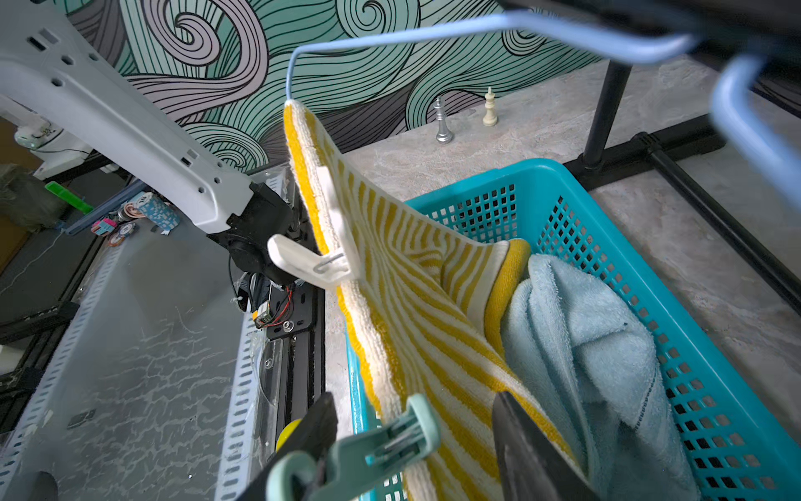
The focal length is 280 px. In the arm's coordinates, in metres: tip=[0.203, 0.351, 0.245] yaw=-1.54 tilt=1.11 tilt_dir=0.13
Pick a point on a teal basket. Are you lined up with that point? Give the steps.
Teal basket: at (563, 203)
Spot straight below the gripper: (409, 408)
Offset right in the image ~ 0.141 m
Offset up in the image ~ 0.202 m
Image right, in the arm's axes = (cos(yaw), sin(yaw)) = (cos(-1.54), sin(-1.54)) = (0.031, -1.000)
Image up, in the arm's axes = (-sin(yaw), cos(yaw)) = (1.000, 0.031)
Move = offset right * image right + offset up * image up = 0.141 * (0.031, -1.000) + 0.202 * (1.000, 0.031) = (0.206, -0.135) m
Goal = tip + move = (0.203, 0.351) + (0.206, -0.135) = (0.409, 0.216) m
Length of the move = sqrt(0.206**2 + (-0.135)**2) = 0.246 m
Lined up (within 0.02 m)? 0.246 >= 0.02, so no
